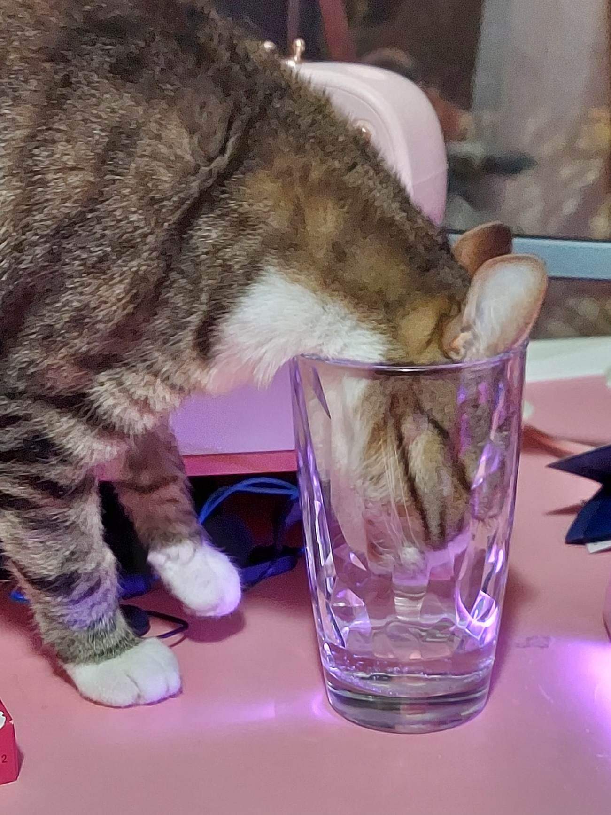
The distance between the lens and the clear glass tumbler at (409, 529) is 51.1 cm.
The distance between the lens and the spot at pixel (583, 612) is 57.7 cm.
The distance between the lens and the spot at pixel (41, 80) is 51.3 cm.
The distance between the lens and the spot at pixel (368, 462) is 50.4 cm.
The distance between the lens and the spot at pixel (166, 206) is 50.1 cm.
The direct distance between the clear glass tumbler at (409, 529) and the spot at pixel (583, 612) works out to 11.0 cm.
